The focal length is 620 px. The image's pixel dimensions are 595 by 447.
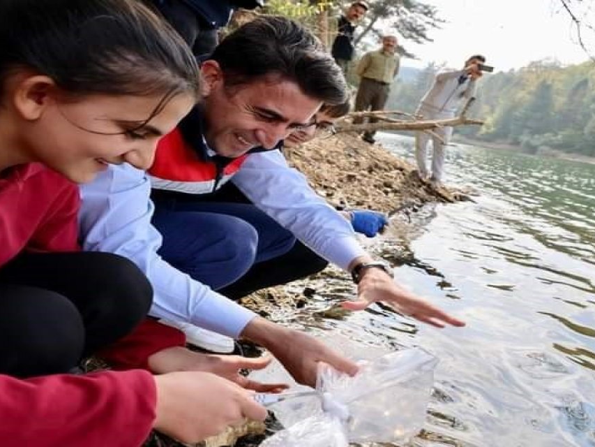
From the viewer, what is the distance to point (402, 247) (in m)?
4.35

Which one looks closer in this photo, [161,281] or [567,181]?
[161,281]

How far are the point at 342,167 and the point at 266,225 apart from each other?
14.8 ft

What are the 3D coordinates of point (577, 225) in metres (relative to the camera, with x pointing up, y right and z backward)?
(-0.02, 3.40, -7.27)

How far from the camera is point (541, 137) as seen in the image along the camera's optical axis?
56279 mm

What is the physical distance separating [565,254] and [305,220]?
12.7 feet

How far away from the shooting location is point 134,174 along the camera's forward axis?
1.48m

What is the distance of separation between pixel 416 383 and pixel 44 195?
909 mm

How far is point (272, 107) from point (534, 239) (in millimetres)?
4752

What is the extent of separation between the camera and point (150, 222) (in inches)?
67.7

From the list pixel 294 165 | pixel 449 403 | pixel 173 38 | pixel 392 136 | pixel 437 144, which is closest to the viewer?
pixel 173 38

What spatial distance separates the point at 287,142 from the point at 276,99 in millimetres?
552

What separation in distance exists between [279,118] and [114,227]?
0.52m

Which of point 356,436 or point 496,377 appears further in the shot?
point 496,377

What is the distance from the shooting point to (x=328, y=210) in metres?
2.06

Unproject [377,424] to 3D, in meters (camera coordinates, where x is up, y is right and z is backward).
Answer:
(-0.47, 0.19, -1.45)

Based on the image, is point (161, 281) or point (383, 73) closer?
point (161, 281)

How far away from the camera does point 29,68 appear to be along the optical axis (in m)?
0.92

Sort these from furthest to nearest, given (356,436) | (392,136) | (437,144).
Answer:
(392,136) > (437,144) > (356,436)

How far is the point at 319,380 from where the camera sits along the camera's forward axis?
4.43 feet

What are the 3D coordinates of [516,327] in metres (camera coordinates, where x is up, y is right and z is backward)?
(-0.51, 1.08, -2.97)

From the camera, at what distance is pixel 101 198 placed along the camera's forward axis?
144 centimetres

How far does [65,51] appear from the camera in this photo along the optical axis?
0.92 m
